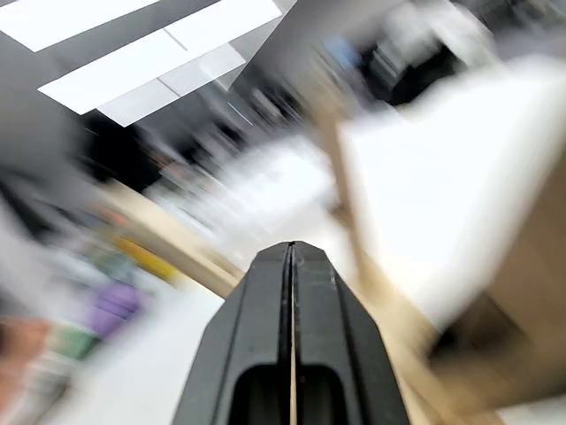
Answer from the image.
| the point at x=304, y=284 depth value | 6.9 centimeters |
| depth reading for the point at x=247, y=282 | 7.1 centimeters |
| camera-to-point at x=270, y=293 distance | 6.7 centimeters |
| depth reading for the point at x=317, y=260 | 7.9 centimeters |
| measured distance the point at x=270, y=293 to the point at x=357, y=316 | 2.2 centimeters |
| depth reading for the point at x=219, y=315 | 6.4 centimeters |
